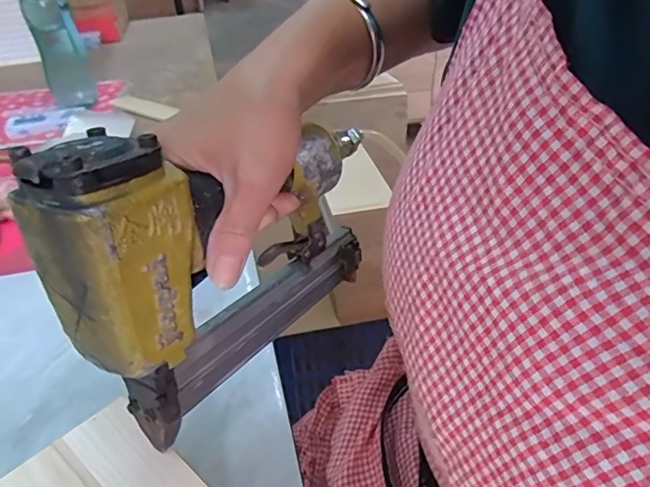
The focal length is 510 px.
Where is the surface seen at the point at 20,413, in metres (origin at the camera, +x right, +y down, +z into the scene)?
(-0.229, 0.128, 0.386)

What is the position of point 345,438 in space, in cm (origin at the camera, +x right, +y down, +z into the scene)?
(1.5, 14.1, 37.0)

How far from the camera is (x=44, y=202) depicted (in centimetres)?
19.9

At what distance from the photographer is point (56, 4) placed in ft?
2.783

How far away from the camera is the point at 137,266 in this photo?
214 millimetres

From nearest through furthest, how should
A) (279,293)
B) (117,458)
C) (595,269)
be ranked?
1. (595,269)
2. (117,458)
3. (279,293)

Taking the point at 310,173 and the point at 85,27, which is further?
the point at 85,27

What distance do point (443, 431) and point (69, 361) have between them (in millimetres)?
358

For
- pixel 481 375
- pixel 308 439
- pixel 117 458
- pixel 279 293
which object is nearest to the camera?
pixel 481 375

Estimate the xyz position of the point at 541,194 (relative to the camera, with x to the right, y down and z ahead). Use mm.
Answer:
(60, -14, 143)

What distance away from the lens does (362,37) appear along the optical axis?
12.06 inches

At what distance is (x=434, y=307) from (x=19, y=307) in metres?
0.449

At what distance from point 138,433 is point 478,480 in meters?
0.211

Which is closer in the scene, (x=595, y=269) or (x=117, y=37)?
(x=595, y=269)

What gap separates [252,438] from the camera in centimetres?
36.4

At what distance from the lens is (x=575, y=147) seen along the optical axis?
5.32 inches

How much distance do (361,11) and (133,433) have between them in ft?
0.927

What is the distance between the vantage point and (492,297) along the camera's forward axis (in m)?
0.148

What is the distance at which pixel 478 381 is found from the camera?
15.7 cm

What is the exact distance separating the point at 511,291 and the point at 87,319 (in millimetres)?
174

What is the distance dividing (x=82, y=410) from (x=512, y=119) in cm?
37.7

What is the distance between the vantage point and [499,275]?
14.7cm

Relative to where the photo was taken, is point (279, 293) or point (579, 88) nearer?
point (579, 88)
